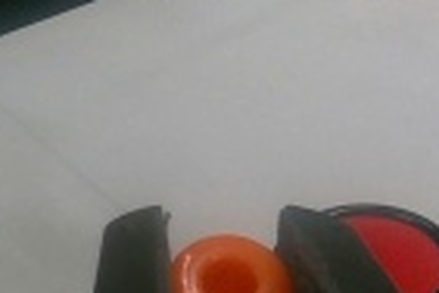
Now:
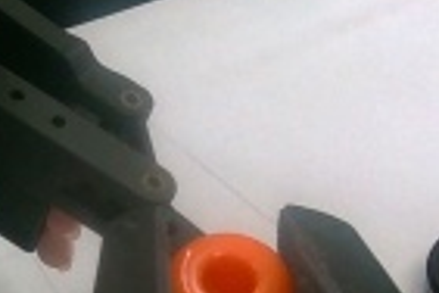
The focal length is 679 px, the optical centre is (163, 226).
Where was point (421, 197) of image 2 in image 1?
[275, 197]
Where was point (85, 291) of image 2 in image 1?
out of view
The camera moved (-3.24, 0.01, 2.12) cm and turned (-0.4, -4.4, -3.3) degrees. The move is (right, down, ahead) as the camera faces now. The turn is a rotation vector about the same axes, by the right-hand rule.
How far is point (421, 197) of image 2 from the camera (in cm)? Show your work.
Match in image 1: (275, 197)
Lens distortion: small
Without the rotation = (275, 197) rotated by (0.4, 4.4, 3.3) degrees = (331, 200)
Shift in x = 331 - 421 = -90 px
Pixels from centre = 331 - 163 = 168 px
Depth = (focal length * move right - pixels from centre * move ahead) / shift = (679 * (-3.24) - 168 * 2.12) / (-90) = (-2199.96 - 356.16) / (-90) = -2556.12 / (-90) = 28.4 cm
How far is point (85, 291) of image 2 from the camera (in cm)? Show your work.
Match in image 1: out of view, so can't triangulate
Depth ≈ 26.7 cm
